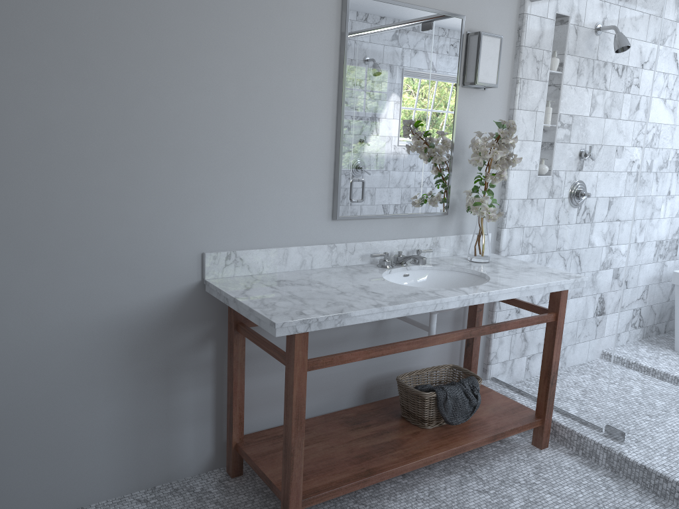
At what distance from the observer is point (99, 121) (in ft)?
6.79

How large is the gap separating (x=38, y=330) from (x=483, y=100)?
2330 mm

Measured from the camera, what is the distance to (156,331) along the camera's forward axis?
2330 millimetres

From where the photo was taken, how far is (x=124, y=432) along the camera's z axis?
233 centimetres

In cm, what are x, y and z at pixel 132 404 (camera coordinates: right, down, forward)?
(-82, 60, 233)

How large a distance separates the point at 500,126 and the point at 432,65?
0.44 m

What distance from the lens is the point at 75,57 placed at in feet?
6.53

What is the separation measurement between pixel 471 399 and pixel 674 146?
4531mm

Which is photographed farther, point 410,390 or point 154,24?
point 410,390

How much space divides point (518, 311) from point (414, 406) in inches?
128

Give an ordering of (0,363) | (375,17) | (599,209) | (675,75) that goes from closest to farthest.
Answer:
(0,363)
(375,17)
(599,209)
(675,75)

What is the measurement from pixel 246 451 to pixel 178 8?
176 centimetres

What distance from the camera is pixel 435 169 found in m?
2.94

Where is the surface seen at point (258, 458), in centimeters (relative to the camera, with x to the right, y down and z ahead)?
(-33, 83, 240)

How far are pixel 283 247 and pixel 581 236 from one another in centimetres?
395

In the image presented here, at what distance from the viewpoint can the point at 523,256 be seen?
5.71m

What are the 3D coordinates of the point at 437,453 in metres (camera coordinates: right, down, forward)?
(0.42, 0.85, 2.51)

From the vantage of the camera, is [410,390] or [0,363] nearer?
[0,363]

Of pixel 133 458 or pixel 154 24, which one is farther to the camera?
pixel 133 458

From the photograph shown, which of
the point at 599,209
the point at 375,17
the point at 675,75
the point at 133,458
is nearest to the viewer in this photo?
the point at 133,458

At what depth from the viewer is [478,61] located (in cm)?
288

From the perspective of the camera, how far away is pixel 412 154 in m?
2.84

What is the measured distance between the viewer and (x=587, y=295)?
5493 mm
